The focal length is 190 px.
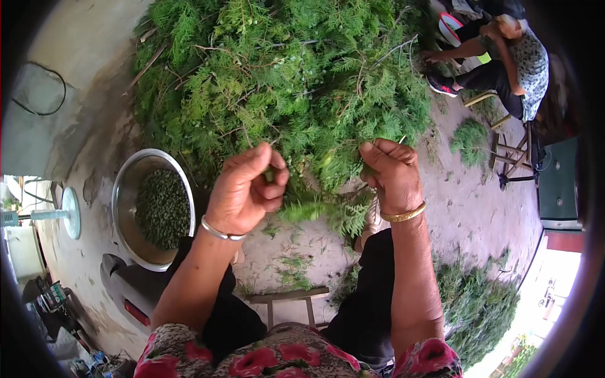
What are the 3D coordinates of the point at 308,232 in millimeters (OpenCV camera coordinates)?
(51, 186, 693)

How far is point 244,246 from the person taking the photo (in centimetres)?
68.2

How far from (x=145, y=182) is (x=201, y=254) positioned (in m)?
0.724

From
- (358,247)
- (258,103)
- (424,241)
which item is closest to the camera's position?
(424,241)

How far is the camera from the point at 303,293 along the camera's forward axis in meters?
0.653

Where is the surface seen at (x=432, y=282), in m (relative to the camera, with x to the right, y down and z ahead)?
(0.192, 0.140, 0.191)

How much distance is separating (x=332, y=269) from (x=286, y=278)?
0.180 m

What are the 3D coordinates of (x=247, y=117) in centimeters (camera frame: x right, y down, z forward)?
(-15.2, -20.6, 59.3)

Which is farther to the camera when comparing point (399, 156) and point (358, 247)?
point (358, 247)

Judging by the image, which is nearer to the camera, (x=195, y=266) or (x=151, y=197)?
(x=195, y=266)

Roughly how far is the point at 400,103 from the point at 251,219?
0.703 metres

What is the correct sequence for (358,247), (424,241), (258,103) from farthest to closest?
(358,247), (258,103), (424,241)

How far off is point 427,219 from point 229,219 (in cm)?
80.9

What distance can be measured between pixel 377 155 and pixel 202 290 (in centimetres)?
28.0

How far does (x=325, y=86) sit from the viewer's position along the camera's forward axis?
22.26 inches

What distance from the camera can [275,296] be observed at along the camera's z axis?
2.160 ft

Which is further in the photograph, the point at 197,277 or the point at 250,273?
the point at 250,273

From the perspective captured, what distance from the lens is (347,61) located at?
0.430m

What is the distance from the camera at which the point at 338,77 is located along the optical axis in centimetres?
55.5

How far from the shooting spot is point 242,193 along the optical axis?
213 mm

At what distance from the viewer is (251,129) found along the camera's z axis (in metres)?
0.631

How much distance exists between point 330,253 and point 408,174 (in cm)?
56.9

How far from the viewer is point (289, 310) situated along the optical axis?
0.643 meters
